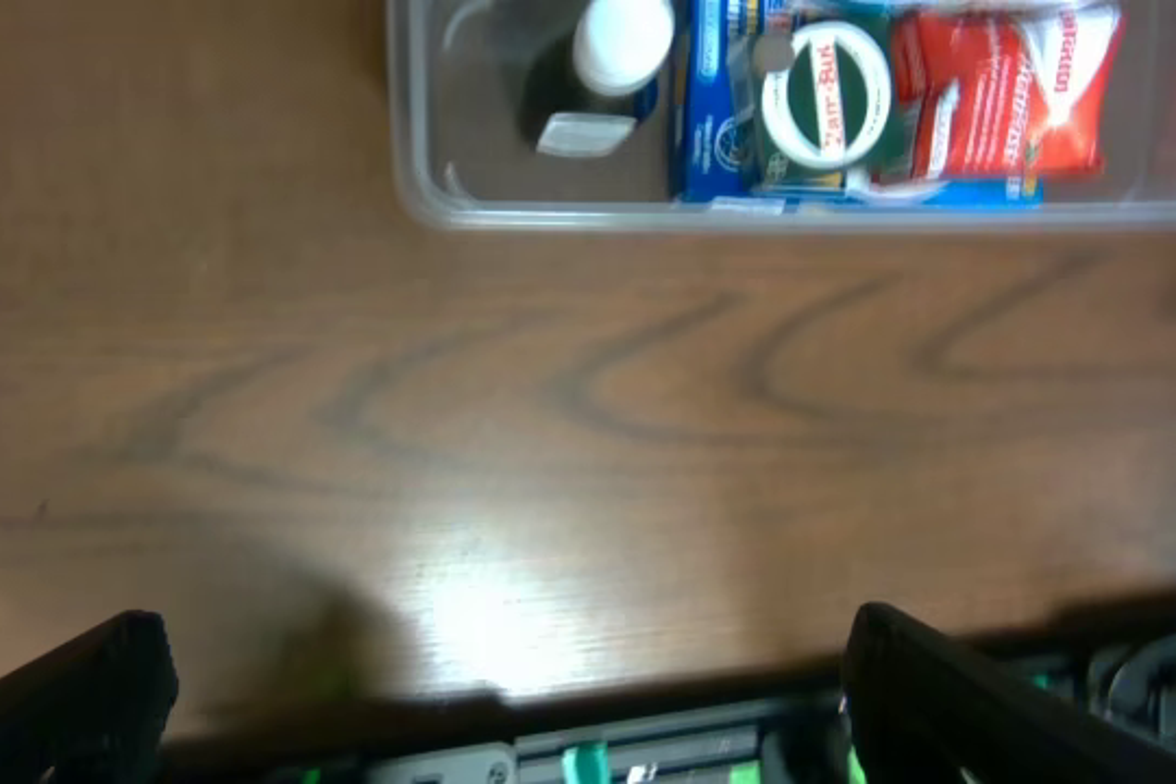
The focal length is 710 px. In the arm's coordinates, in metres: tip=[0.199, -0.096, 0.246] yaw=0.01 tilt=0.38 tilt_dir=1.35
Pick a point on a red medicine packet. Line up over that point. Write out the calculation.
Red medicine packet: at (1005, 75)
Going straight down, the gripper lands at: (444, 416)
Gap right in the image ≈ 0.221 m
Gap up in the image ≈ 0.147 m
Image right, in the arm's axes = (cos(yaw), sin(yaw)) = (cos(0.01), sin(0.01)) = (1.000, 0.010)
Image up, in the arm's axes = (-sin(yaw), cos(yaw)) = (-0.010, 1.000)
Move = gap right · image right + gap up · image up = 0.221 · (1.000, 0.010) + 0.147 · (-0.010, 1.000) = (0.220, 0.149) m
Goal = tip + move = (0.199, -0.096) + (0.220, 0.149) = (0.419, 0.053) m
Length of the move = √(0.220² + 0.149²) = 0.266 m
Lined up already (within 0.02 m)? 0.266 ≥ 0.02, so no
